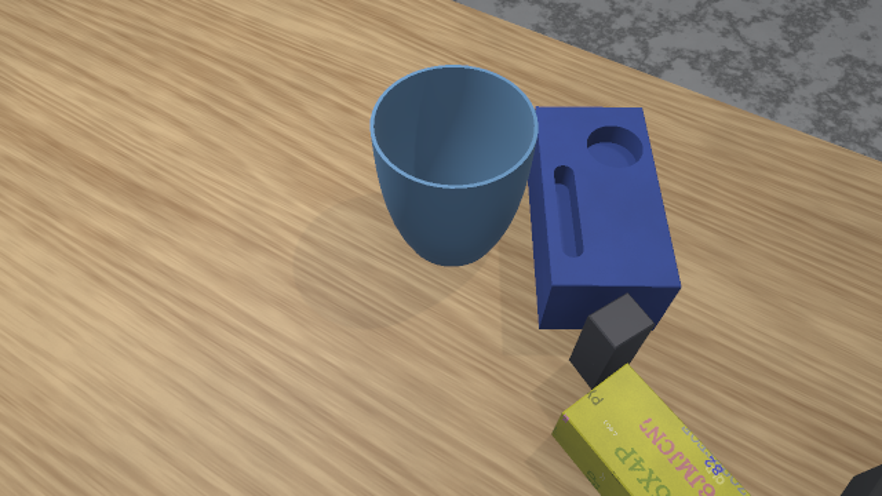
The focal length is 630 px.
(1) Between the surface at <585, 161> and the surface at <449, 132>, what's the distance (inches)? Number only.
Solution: 3.4
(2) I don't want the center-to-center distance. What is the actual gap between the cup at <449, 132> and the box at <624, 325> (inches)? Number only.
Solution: 2.8
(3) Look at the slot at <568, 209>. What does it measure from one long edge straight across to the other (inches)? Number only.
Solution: 0.5
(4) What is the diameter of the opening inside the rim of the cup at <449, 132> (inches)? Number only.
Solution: 3.4
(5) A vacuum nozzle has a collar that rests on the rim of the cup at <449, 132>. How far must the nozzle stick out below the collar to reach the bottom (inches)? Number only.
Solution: 3.8
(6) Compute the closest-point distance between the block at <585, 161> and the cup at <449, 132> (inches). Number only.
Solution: 0.4
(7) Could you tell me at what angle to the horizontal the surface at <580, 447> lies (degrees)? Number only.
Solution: 89
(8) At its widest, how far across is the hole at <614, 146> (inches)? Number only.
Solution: 1.3
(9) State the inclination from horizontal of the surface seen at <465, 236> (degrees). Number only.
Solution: 84
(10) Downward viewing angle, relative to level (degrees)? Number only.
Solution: 57
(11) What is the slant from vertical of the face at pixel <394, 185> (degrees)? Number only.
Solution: 1
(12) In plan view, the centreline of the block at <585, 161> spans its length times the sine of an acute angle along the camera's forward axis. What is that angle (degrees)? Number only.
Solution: 89
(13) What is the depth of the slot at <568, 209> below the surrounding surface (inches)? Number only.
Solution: 0.7
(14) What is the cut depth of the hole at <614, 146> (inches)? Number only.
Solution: 0.6
